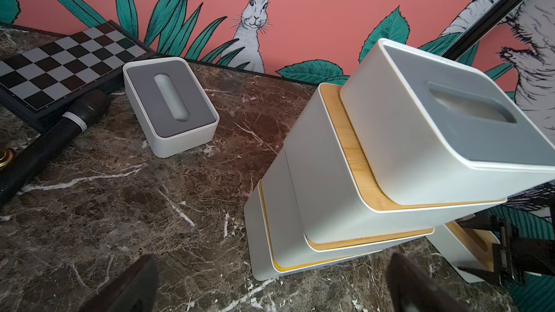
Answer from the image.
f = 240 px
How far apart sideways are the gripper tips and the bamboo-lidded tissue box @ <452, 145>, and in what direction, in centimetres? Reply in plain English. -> I'd say 11.3 cm right.
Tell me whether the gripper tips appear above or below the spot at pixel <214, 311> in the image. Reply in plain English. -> In the image, the gripper tips are above the spot at pixel <214, 311>.
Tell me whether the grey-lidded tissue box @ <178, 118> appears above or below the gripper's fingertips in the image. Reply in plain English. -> The grey-lidded tissue box @ <178, 118> appears above the gripper's fingertips in the image.
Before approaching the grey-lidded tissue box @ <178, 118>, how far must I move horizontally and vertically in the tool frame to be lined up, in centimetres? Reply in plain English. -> You'd move 16.7 cm left and 8.7 cm down.
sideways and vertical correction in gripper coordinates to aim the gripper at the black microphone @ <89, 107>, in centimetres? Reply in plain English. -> Move 30.3 cm left and 5.6 cm down.
